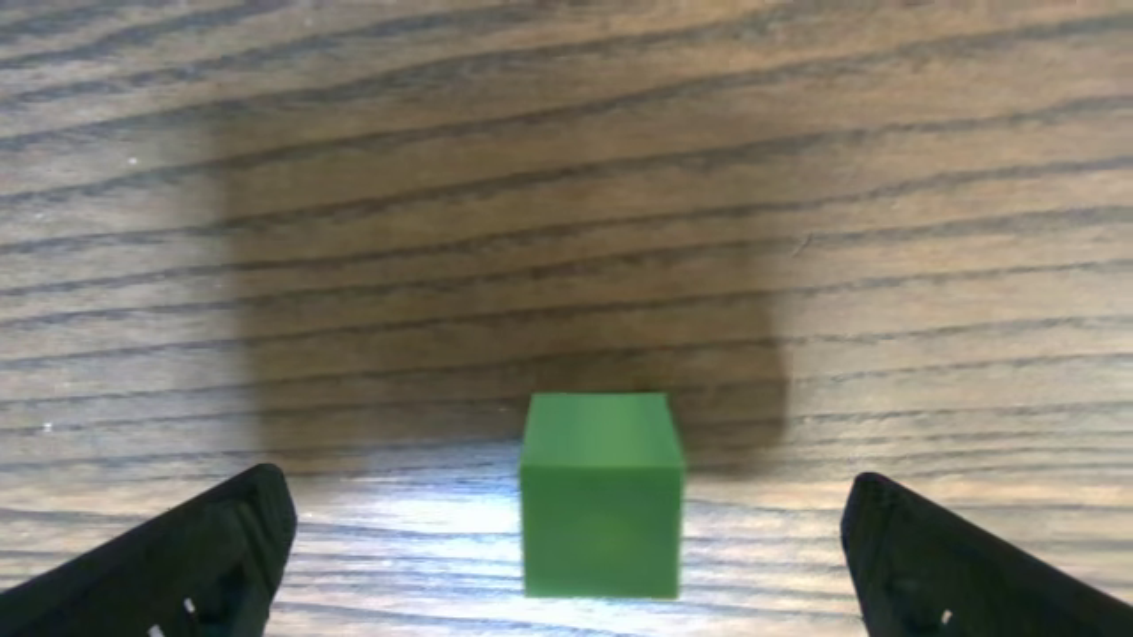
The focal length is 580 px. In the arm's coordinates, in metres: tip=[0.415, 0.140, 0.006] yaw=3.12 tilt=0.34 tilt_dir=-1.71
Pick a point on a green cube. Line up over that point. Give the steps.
Green cube: pixel (602, 492)
Going straight down, the gripper lands at: (569, 496)
Offset right in the image ≈ 0.006 m
Offset up in the image ≈ 0.005 m
Image right, in the arm's axes = (cos(yaw), sin(yaw)) = (cos(3.12), sin(3.12)) = (-1.000, 0.022)
Image up, in the arm's axes = (-sin(yaw), cos(yaw)) = (-0.022, -1.000)
Move = offset right * image right + offset up * image up = 0.006 * (-1.000, 0.022) + 0.005 * (-0.022, -1.000) = (-0.006, -0.005) m
New position = tip + move = (0.415, 0.140) + (-0.006, -0.005) = (0.409, 0.135) m
Length of the move = sqrt((-0.006)^2 + (-0.005)^2) = 0.008 m
Lined up to begin with (within 0.02 m)? 0.008 < 0.02, so yes
